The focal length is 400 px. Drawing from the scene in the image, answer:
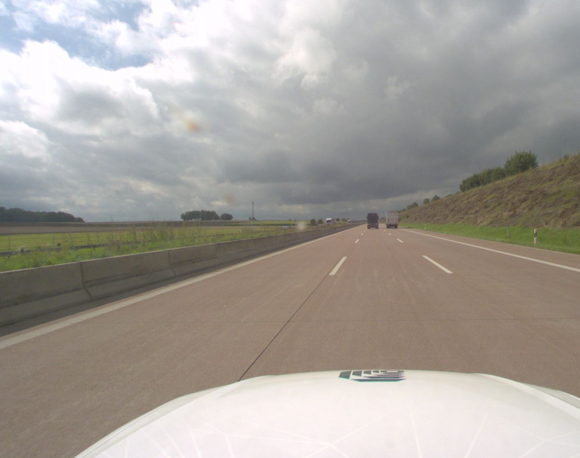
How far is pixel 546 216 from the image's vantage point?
31150mm

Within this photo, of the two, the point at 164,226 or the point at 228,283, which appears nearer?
the point at 228,283

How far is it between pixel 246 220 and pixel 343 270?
8.52 metres

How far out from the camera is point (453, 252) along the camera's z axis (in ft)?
58.9

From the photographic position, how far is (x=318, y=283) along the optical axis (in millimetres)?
9933

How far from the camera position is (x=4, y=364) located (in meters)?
5.18

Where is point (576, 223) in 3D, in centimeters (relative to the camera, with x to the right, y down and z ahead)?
(2028, -37, 2495)

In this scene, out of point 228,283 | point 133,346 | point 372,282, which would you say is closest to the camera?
point 133,346

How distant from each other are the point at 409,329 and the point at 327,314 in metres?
1.57

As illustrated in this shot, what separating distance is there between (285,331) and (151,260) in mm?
6970

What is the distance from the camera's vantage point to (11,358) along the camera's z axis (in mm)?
5436

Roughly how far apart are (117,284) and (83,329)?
3722mm

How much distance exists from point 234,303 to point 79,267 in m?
3.40

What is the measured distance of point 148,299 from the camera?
8872 mm

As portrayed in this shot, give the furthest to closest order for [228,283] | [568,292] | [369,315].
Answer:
[228,283]
[568,292]
[369,315]

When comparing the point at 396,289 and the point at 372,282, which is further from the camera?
the point at 372,282

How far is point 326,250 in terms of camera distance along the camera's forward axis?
70.5ft

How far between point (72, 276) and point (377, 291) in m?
6.12

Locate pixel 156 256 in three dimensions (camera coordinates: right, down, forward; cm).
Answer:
(-352, 75, 1191)

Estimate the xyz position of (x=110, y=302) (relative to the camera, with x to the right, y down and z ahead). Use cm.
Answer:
(-342, 143, 877)

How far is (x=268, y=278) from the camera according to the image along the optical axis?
1139 centimetres

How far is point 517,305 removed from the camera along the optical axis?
21.3 ft

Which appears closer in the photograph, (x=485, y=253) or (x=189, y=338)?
(x=189, y=338)
